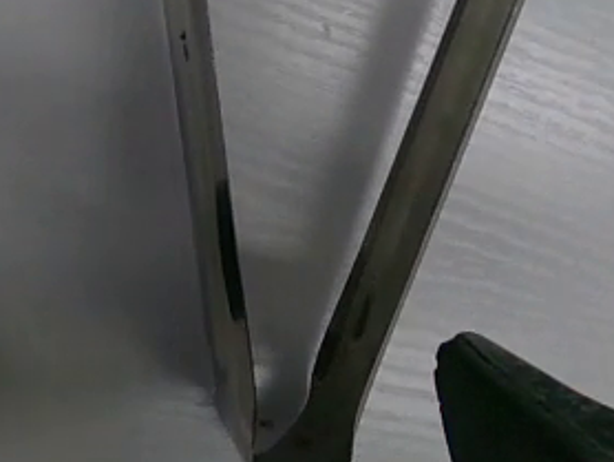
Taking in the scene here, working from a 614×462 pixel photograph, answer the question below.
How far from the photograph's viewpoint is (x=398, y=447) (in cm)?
17.9

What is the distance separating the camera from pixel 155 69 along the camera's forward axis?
14.6cm

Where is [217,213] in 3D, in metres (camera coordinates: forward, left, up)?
(0.152, 0.016, 0.003)

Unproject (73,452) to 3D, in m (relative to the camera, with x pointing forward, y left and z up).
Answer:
(0.158, 0.044, -0.042)

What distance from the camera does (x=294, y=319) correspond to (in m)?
0.165

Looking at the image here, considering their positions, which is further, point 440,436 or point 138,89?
point 440,436

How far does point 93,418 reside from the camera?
158 millimetres

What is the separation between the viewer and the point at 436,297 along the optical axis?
0.173 metres

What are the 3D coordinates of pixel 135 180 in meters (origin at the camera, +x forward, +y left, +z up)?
(0.149, 0.030, 0.009)

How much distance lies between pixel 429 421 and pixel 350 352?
0.105 ft

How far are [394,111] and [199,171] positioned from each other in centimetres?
3.8

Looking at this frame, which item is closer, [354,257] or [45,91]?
[45,91]

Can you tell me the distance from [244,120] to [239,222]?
0.060 feet

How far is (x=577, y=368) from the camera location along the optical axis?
0.187m

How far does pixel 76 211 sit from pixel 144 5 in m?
0.037

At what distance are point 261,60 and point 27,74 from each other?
40mm

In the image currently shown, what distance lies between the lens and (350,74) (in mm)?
156

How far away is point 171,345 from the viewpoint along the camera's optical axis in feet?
0.521

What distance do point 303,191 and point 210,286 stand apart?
2.4 centimetres

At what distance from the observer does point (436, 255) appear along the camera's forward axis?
171 millimetres
